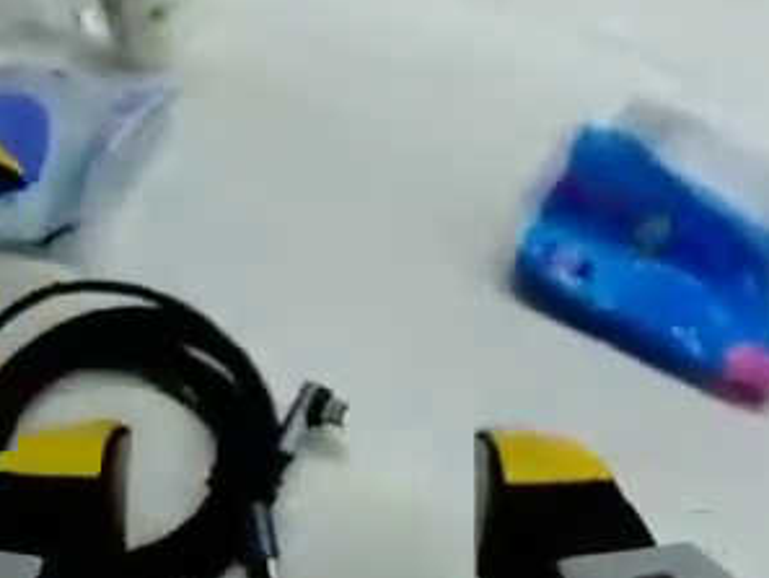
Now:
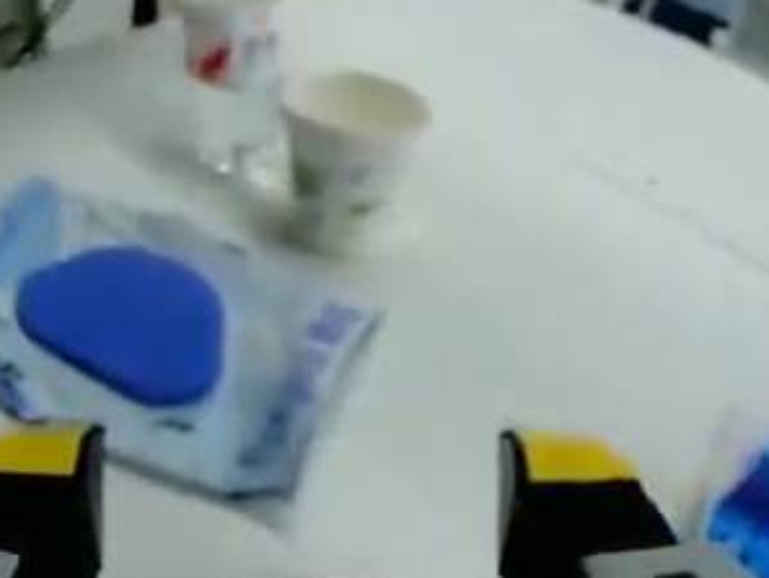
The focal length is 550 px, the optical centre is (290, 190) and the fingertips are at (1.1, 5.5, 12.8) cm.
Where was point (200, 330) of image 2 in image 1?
[30, 138]
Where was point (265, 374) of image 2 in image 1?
[74, 151]
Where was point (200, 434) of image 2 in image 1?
[21, 205]
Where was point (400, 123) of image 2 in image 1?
out of view
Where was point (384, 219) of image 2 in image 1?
[185, 23]
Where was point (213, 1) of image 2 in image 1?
out of view
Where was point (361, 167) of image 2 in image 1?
out of view
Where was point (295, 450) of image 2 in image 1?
[88, 194]
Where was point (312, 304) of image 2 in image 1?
[115, 94]
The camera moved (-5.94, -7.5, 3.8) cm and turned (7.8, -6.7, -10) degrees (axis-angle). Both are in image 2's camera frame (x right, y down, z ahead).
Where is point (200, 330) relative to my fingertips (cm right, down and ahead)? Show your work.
In image 1: (30, 138)
Lens distortion: too large to triangulate
Estimated depth ≈ 23.5 cm
Right of the camera ≈ -3.9 cm
Down from the camera ≈ 6.2 cm
Offset = (right, down, depth) - fingertips = (-3.9, 6.2, 23.5) - (1.1, 5.5, 12.8) = (-5.0, 0.7, 10.7) cm
Between the fingers? no
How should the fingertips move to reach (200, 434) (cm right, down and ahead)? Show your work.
In image 1: (21, 205)
Lens distortion: too large to triangulate
Estimated depth ≈ 19.5 cm
Right of the camera ≈ -3.4 cm
Down from the camera ≈ 9.4 cm
Offset = (right, down, depth) - fingertips = (-3.4, 9.4, 19.5) - (1.1, 5.5, 12.8) = (-4.5, 3.9, 6.7) cm
Between the fingers? no
